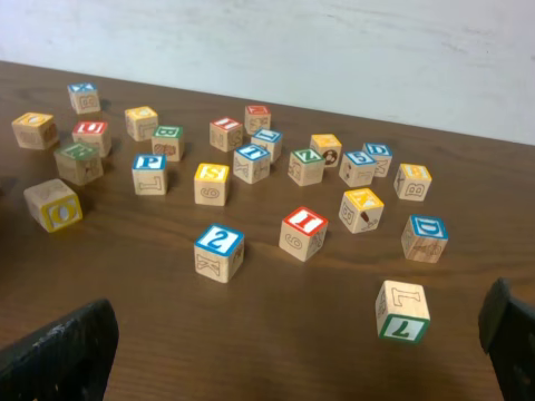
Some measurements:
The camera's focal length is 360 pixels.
(1) What direction, left or right, puts the gripper in line with the yellow-faced cube at (x=51, y=199)?
Solution: Left.
(2) How far must the end effector move forward until its tips are level with the yellow-faced cube at (x=51, y=199)? Round it.
Solution: 8 inches.
(3) Relative to the hand, does the block at (x=221, y=243) fall on the left or right?
Solution: Left.
(4) 20 inches forward along the gripper axis — would that still leave it short of the block at (x=221, y=243)? Yes or no?
Solution: No.
